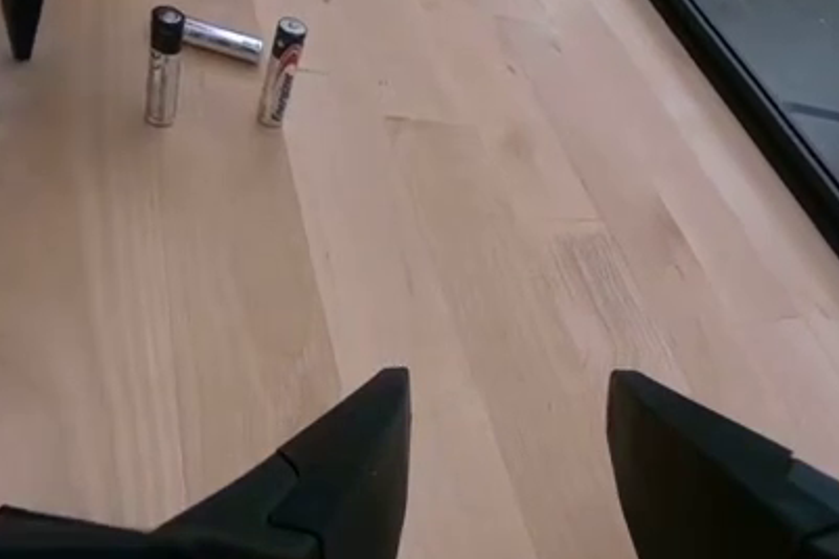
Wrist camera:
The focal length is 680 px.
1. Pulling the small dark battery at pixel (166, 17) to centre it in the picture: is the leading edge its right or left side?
right
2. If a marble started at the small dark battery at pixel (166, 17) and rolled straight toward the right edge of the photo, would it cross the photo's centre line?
yes
